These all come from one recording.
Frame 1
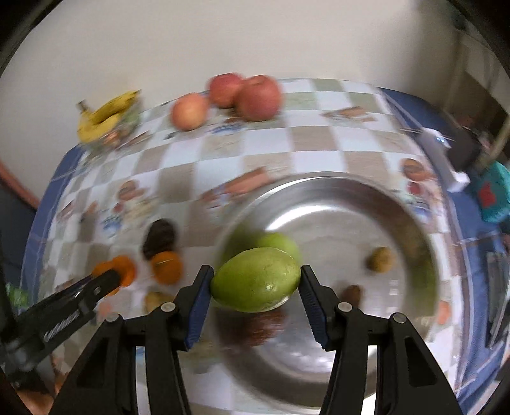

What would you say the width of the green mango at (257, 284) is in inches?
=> about 2.0 inches
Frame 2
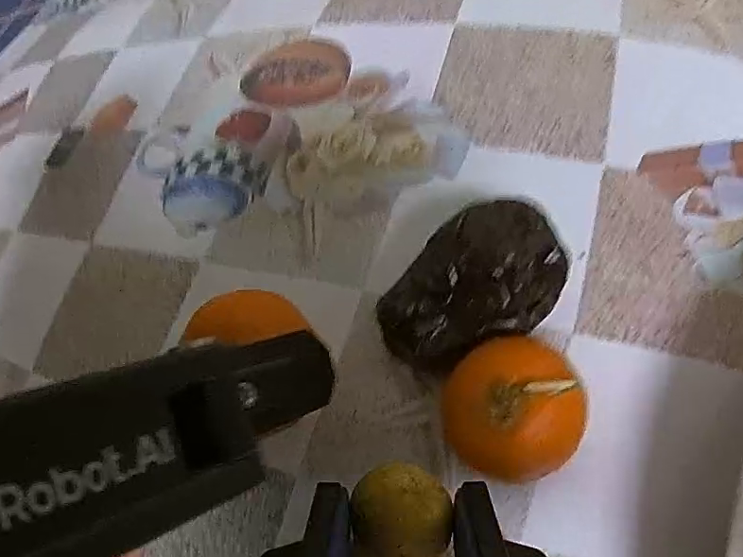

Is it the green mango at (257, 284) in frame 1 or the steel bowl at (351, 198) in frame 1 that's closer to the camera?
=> the green mango
